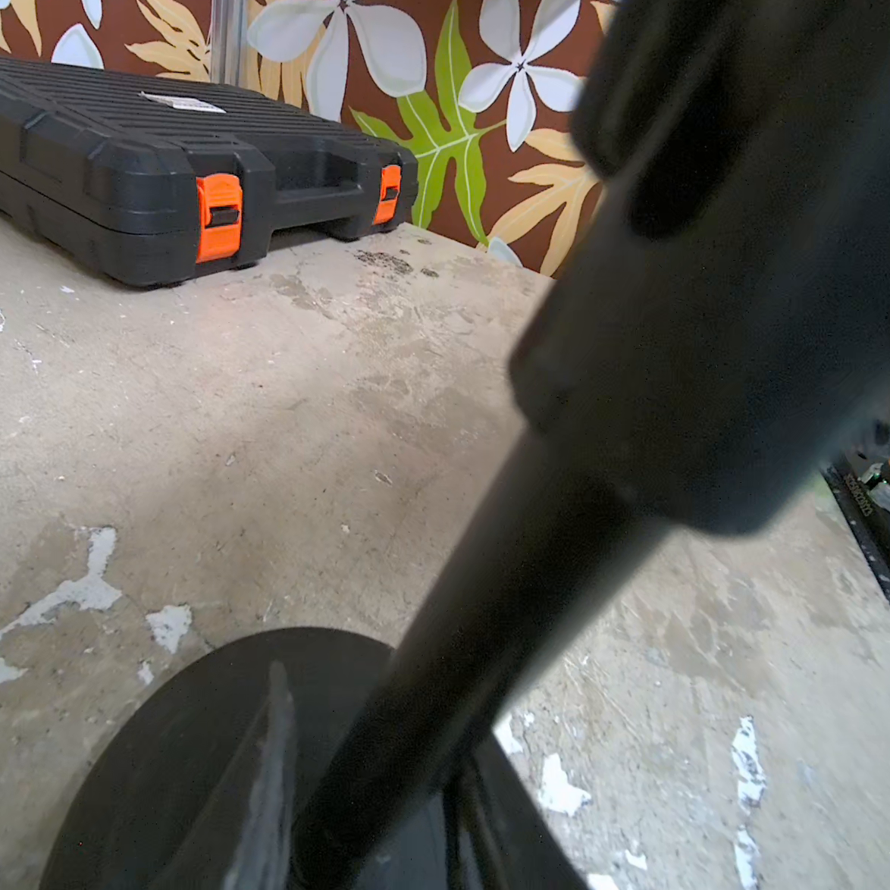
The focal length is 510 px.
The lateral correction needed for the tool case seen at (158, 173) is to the left.
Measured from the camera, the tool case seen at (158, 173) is 29.2 centimetres away.
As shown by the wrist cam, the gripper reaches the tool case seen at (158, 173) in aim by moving up.
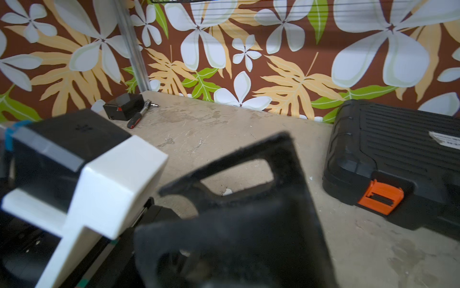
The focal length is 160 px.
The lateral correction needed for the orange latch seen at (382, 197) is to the right.
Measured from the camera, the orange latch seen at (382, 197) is 22.8 centimetres away.
